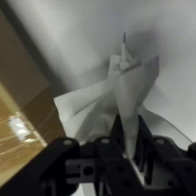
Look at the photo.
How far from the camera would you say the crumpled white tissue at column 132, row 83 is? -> 15.5 cm
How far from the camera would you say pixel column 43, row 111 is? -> 22.4 cm
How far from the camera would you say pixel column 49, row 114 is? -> 23.0 cm
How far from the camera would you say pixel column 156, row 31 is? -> 25.0 cm
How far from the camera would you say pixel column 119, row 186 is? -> 8.5 cm
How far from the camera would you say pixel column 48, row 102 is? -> 23.0 cm
